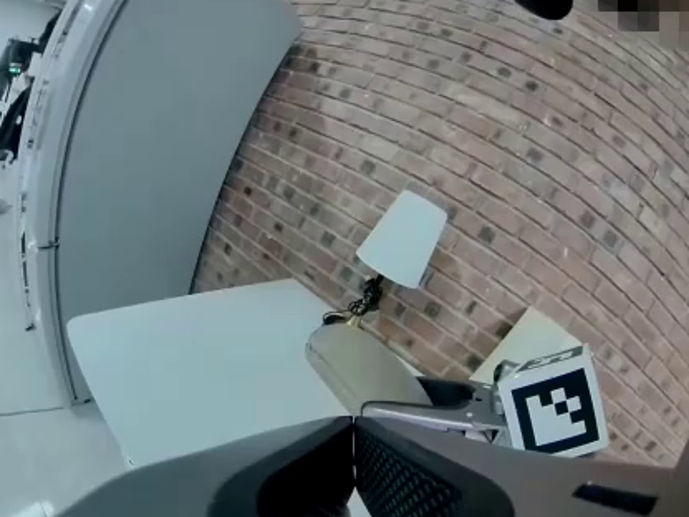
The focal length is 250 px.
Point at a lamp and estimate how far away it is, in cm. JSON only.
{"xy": [398, 251], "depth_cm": 51.2}
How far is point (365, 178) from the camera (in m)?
0.669
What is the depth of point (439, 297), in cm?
65.4
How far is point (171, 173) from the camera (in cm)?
57.8
